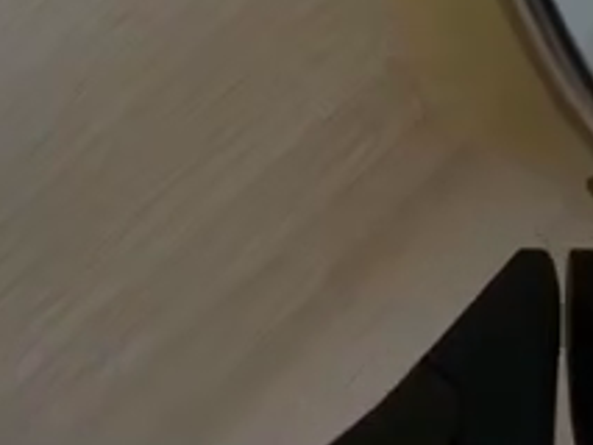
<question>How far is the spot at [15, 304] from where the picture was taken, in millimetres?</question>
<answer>181 mm.</answer>
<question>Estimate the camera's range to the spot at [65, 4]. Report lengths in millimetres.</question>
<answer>173 mm.</answer>
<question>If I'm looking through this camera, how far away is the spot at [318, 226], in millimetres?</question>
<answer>180 mm.</answer>
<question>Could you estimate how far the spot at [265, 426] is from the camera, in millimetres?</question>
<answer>185 mm.</answer>
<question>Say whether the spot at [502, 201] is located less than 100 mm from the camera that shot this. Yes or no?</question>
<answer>No.</answer>
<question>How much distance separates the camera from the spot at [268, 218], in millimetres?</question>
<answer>180 mm.</answer>
